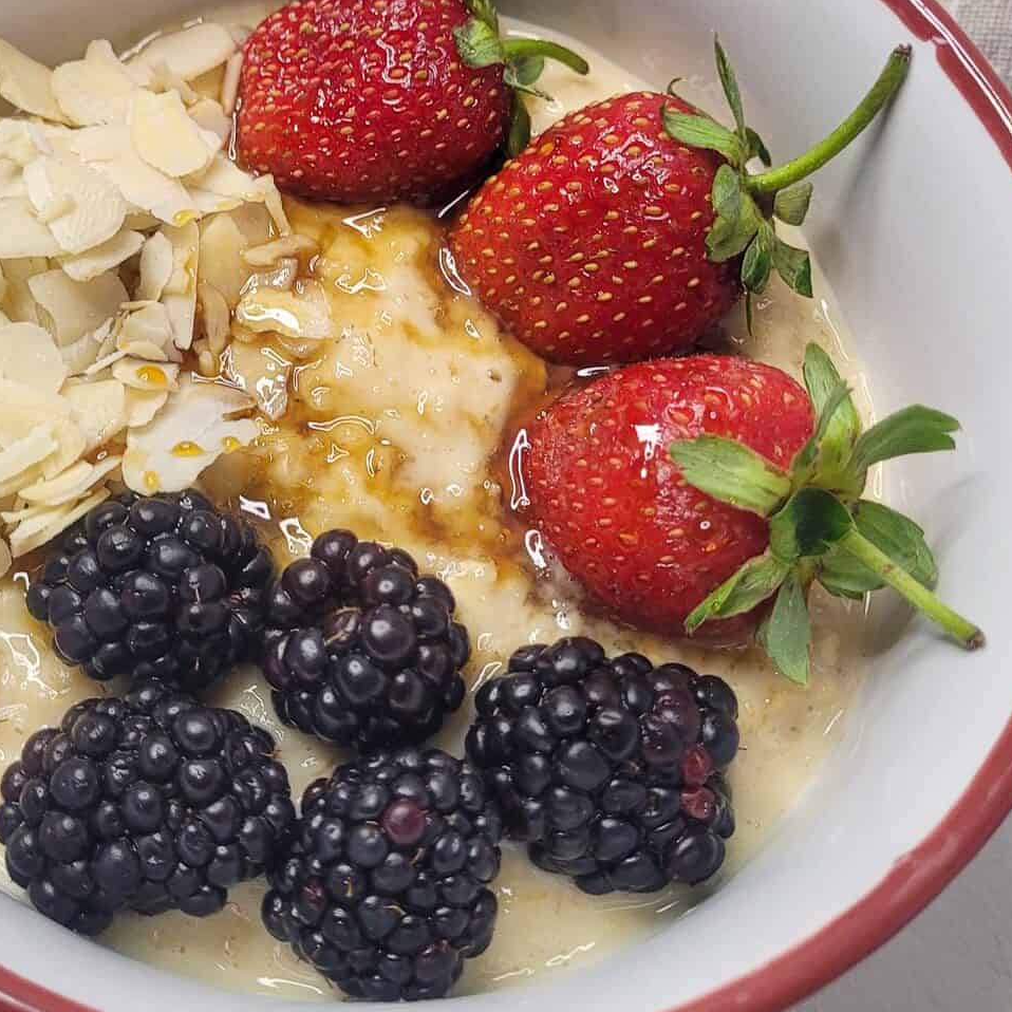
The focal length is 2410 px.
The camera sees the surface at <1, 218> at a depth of 26cm.
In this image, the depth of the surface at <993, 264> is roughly 25cm.
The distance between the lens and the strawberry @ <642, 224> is 26cm.
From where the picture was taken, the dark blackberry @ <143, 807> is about 23cm away.
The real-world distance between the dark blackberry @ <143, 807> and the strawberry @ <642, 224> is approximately 8cm.
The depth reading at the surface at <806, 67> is 26cm.
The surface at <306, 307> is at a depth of 27cm.
